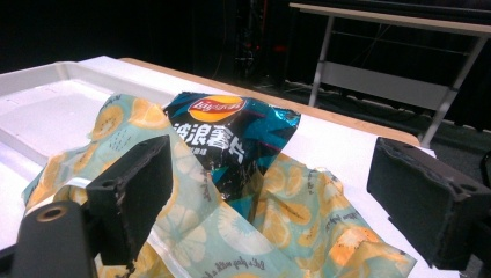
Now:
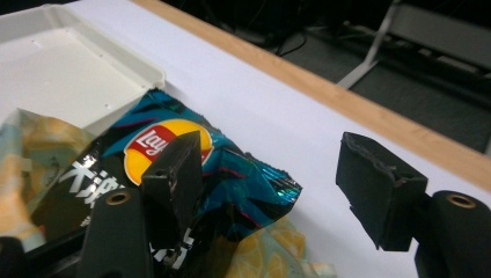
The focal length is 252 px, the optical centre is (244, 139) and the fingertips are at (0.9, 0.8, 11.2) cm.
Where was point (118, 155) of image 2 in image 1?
[184, 114]
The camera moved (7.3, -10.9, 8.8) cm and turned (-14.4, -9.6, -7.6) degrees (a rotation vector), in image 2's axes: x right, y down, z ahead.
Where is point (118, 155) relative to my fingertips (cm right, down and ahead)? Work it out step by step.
Match in image 1: (184, 114)
Lens distortion: small
With the camera's turn undone = (184, 114) rotated by (14.4, 9.6, 7.6) degrees = (233, 43)
Shift in x = 233 - 118 = 115 px
Pixels from centre = 233 - 244 = -11 px
Depth = (focal length × move right - pixels from centre × move ahead) / shift = (252 × 7.3 - (-11) × 8.8) / 115 = (1839.6 - (-96.8)) / 115 = 1936.4 / 115 = 16.8 cm
Right of the camera = (x - centre x) × depth / focal length = (118 - 244) × 16.8 / 252 = -8.4 cm
Down from the camera = (y - centre y) × depth / focal length = (155 - 139) × 16.8 / 252 = 1.1 cm
From the fingertips = (right, down, depth) - fingertips = (-8.4, 1.1, 16.8) - (0.9, 0.8, 11.2) = (-9.3, 0.3, 5.6) cm
Between the fingers? no
